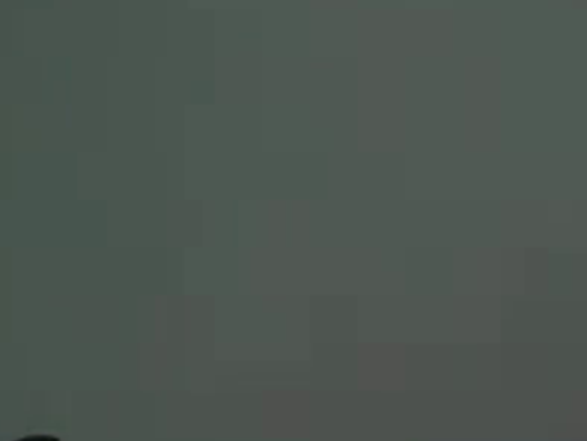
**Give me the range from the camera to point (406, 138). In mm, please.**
153 mm

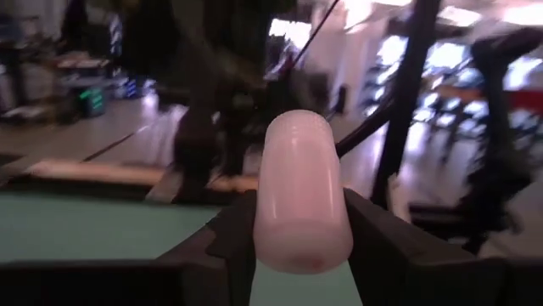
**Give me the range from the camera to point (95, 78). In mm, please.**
4287 mm

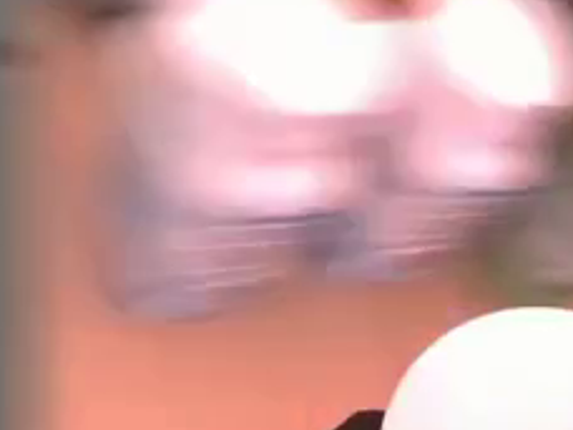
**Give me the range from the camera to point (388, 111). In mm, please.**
194 mm

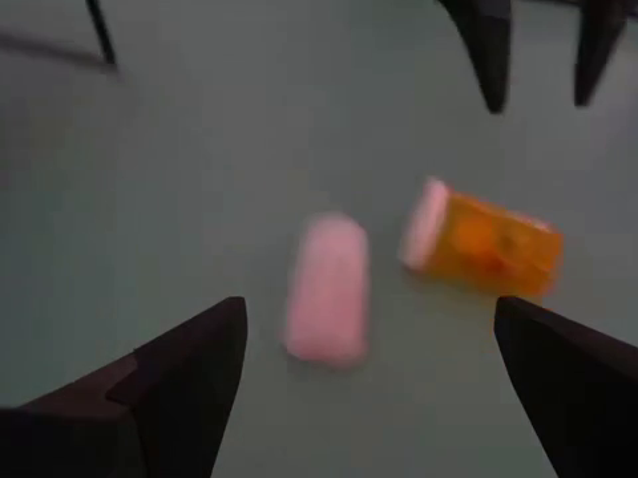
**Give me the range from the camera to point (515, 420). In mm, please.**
185 mm

